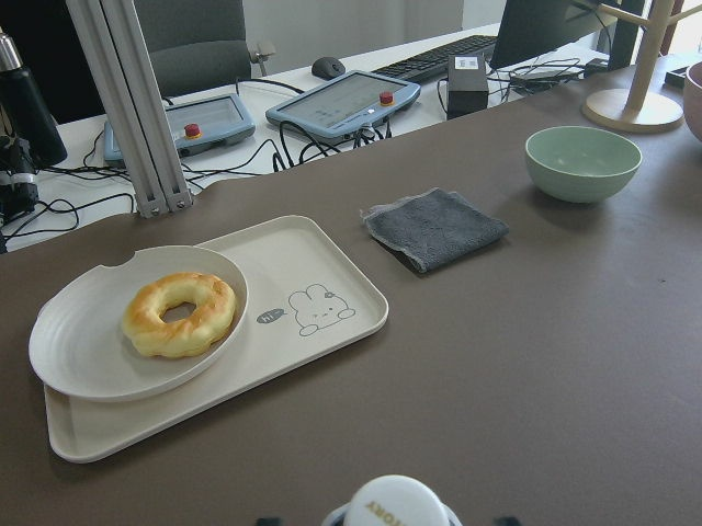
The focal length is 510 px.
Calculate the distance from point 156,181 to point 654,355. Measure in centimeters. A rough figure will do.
57 centimeters
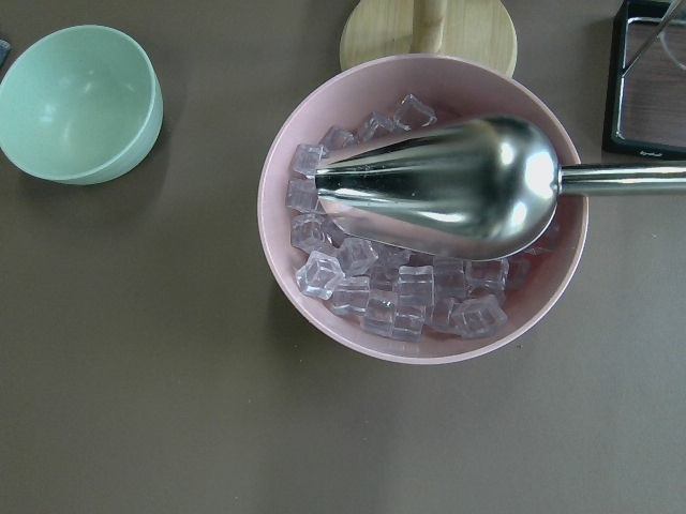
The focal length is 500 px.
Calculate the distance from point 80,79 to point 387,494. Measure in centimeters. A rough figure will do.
43 centimeters
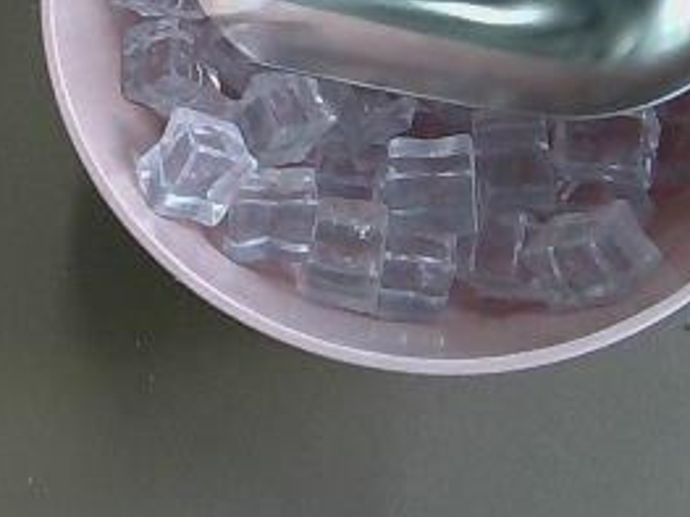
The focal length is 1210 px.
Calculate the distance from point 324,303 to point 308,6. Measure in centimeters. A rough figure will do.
8 centimeters
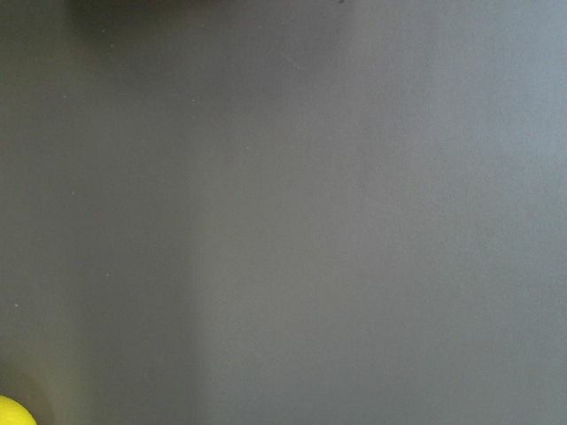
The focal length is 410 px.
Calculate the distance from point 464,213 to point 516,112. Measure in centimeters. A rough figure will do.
8 centimeters
